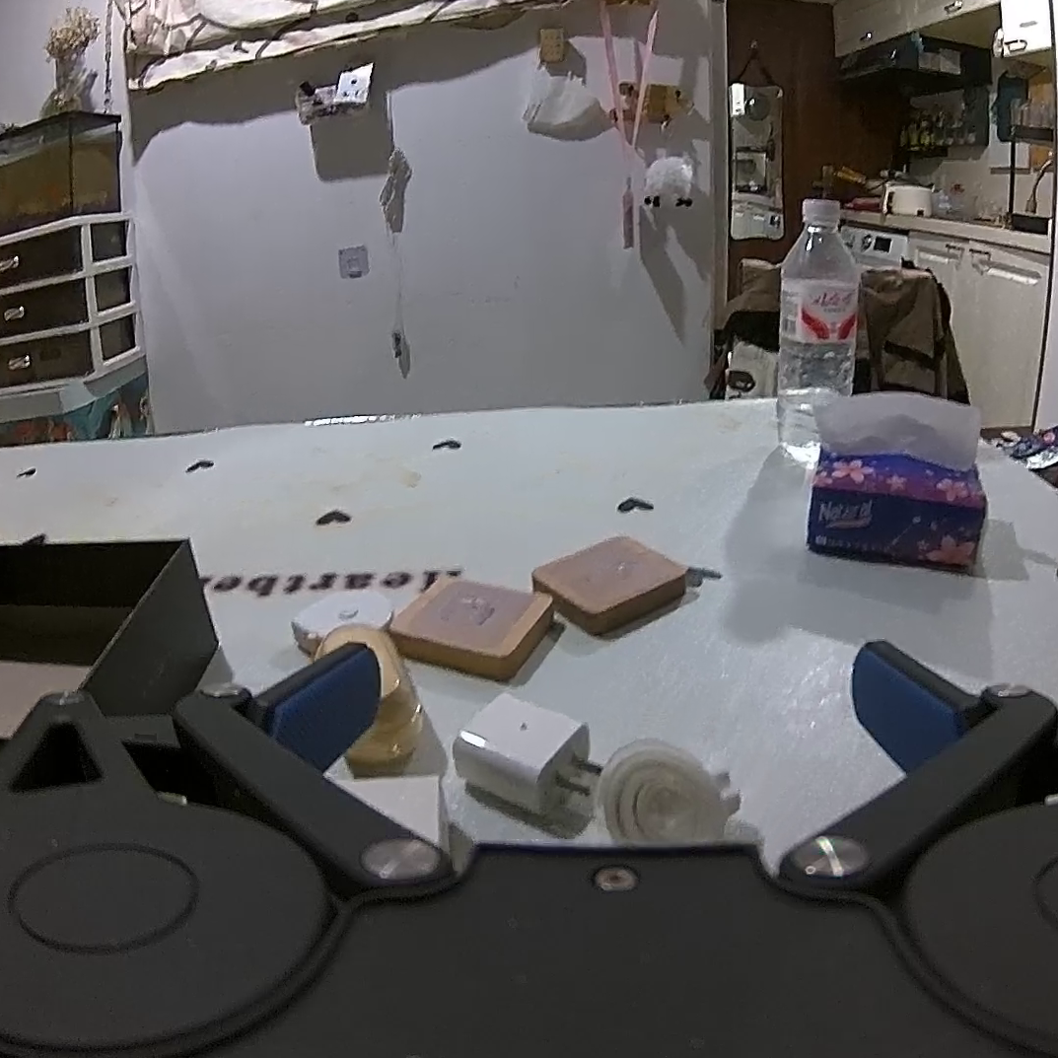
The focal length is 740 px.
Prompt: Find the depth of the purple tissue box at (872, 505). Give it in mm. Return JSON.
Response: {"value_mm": 458}

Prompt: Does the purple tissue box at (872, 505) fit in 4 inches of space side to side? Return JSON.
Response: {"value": true}

